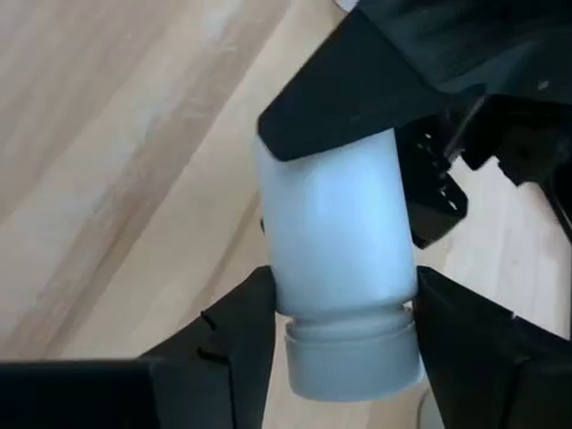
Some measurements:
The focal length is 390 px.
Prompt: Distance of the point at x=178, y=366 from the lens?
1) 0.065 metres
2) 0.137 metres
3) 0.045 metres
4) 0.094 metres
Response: 3

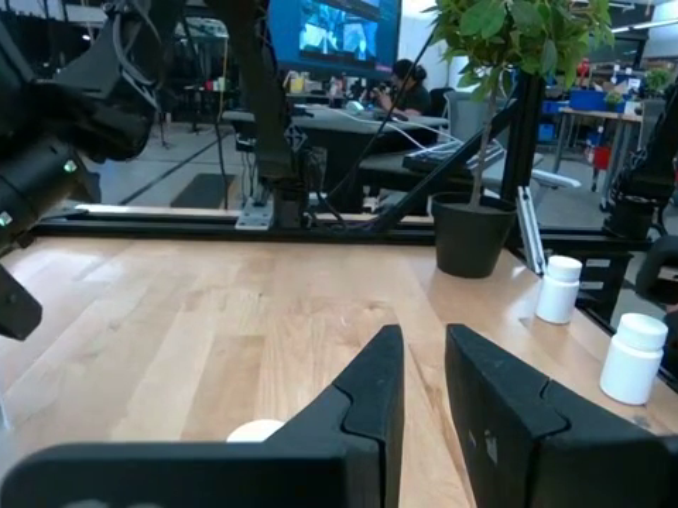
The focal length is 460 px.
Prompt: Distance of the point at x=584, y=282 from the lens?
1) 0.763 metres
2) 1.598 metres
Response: 1

